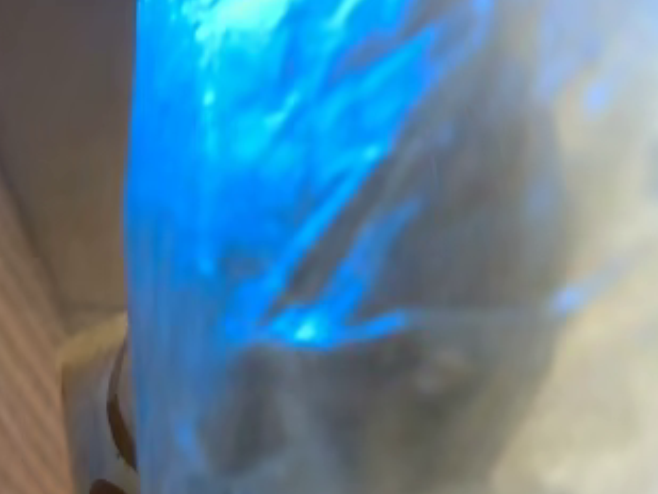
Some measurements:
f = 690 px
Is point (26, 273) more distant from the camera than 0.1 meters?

Yes

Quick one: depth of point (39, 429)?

~0.248 meters

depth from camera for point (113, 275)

~0.263 meters

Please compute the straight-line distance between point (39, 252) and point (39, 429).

~0.065 meters

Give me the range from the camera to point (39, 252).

~0.249 meters

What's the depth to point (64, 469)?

~0.262 meters

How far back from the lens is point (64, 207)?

~0.247 meters

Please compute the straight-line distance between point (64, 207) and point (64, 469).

~0.101 meters

